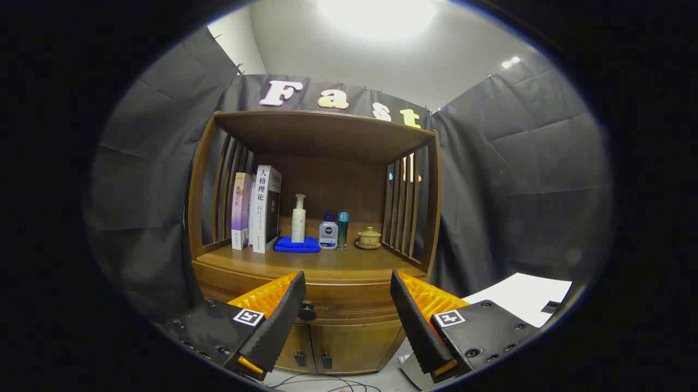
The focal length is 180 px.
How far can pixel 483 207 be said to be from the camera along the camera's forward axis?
0.899m

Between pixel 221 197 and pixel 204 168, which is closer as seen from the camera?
pixel 204 168

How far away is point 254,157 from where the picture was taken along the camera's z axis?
616 mm

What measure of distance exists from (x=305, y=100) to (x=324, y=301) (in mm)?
1683

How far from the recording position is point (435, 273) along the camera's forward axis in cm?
107.8

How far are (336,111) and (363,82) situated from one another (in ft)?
2.243

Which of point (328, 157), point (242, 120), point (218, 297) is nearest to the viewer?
point (218, 297)

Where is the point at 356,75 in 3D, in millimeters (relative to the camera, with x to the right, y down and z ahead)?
(29, -1629, 1483)

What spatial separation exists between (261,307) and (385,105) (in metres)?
2.008

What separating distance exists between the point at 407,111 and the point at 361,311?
2054mm

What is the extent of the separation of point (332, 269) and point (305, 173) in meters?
0.446

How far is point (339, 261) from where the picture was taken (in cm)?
45.2

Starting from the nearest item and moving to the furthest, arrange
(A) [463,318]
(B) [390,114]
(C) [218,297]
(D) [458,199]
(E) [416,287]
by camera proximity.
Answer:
(A) [463,318], (E) [416,287], (C) [218,297], (D) [458,199], (B) [390,114]

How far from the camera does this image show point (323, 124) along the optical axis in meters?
0.387

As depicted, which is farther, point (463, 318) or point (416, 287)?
point (416, 287)

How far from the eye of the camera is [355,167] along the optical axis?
715 mm

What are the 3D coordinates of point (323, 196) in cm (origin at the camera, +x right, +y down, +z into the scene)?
(-11.8, -2.9, 68.2)

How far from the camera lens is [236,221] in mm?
405

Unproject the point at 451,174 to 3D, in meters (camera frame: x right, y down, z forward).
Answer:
(0.737, -0.251, 1.196)

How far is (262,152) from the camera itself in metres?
0.611

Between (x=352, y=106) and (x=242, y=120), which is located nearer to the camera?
(x=242, y=120)

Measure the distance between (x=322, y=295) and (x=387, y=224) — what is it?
1.450 feet

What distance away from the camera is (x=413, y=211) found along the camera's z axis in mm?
473
